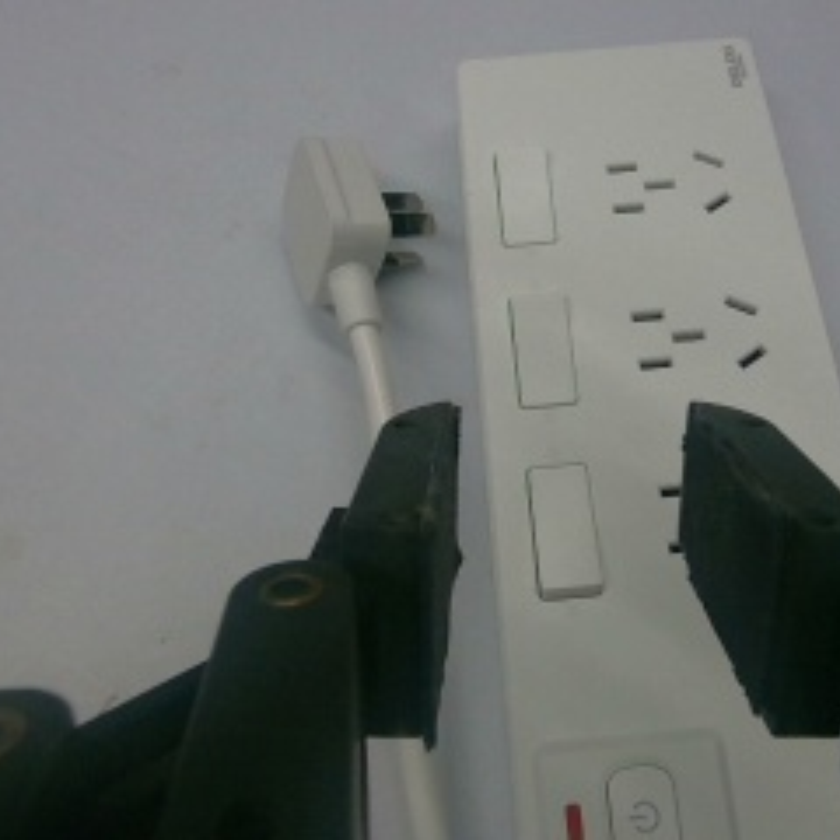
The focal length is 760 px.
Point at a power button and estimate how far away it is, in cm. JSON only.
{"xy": [642, 785], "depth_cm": 15.0}
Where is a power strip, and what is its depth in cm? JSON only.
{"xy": [645, 299], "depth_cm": 18.8}
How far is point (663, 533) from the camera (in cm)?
16.8
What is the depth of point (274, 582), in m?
0.07
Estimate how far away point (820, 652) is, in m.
0.07
